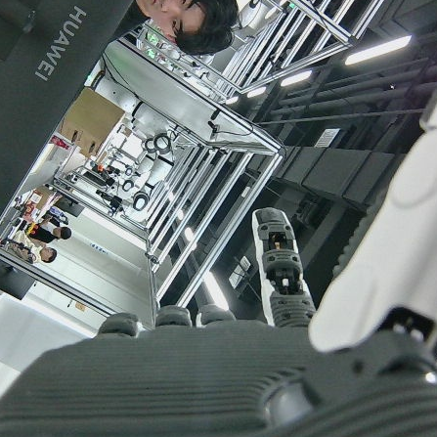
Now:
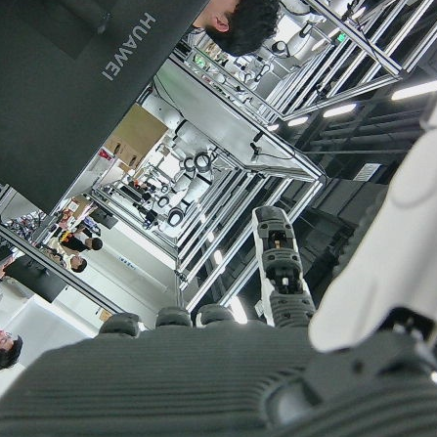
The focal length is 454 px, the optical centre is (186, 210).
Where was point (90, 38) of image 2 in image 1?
[18, 38]
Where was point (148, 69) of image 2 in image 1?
[83, 65]
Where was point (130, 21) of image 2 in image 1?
[59, 16]
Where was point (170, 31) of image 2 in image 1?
[102, 25]
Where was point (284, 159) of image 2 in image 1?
[243, 135]
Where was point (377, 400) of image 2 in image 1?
on the gripper
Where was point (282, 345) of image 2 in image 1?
on the gripper
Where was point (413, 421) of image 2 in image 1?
on the gripper
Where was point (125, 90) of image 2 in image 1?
[62, 90]
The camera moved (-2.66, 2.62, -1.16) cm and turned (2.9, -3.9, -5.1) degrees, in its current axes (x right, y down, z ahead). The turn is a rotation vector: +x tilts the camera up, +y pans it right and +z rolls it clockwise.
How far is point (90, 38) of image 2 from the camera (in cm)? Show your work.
In image 1: (18, 38)
Lens distortion: small
With the camera's turn undone = (18, 38) rotated by (-2.9, 3.9, 5.1) degrees = (69, 55)
Parallax in x = 69 - 90 = -21 px
Pixels from centre = 69 - 186 = -117 px
Depth = (focal length · move right - pixels from centre · move ahead) / parallax = (454 · (-2.66) - (-117) · (-1.16)) / (-21) = (-1207.64 - 135.72) / (-21) = -1343.36 / (-21) = 64.0 cm
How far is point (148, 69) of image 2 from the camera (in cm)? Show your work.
In image 1: (83, 65)
Lens distortion: small
With the camera's turn undone = (83, 65) rotated by (-2.9, 3.9, 5.1) degrees = (128, 85)
Parallax in x = 128 - 148 = -20 px
Pixels from centre = 128 - 186 = -58 px
Depth = (focal length · move right - pixels from centre · move ahead) / parallax = (454 · (-2.66) - (-58) · (-1.16)) / (-20) = (-1207.64 - 67.28) / (-20) = -1274.92 / (-20) = 63.7 cm
